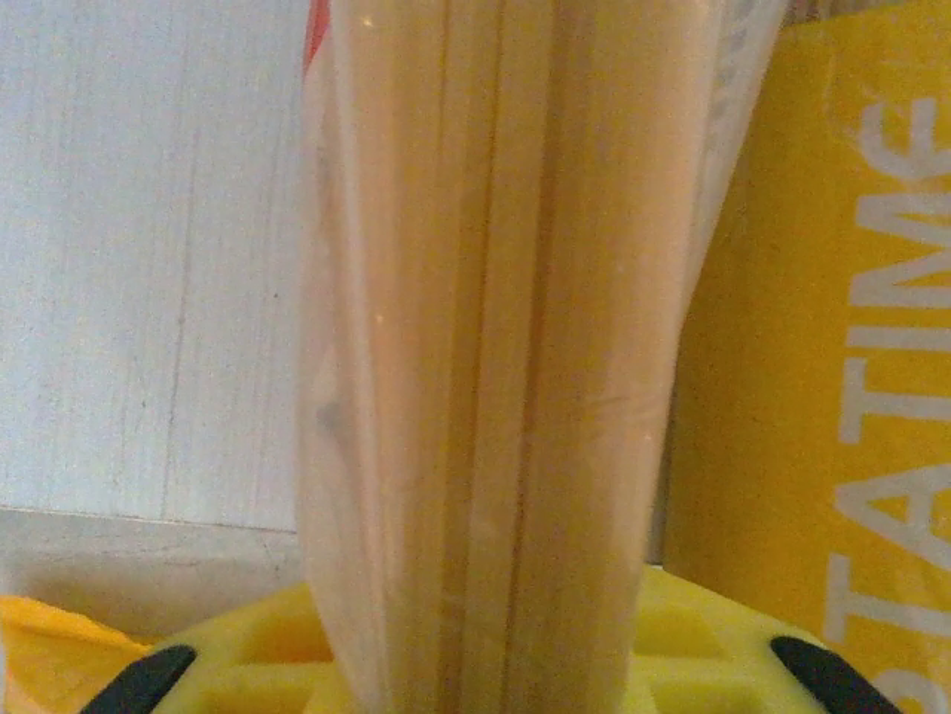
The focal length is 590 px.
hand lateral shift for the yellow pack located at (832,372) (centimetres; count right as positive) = 5.5
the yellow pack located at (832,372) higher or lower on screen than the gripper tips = higher
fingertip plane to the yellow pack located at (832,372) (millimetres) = 12
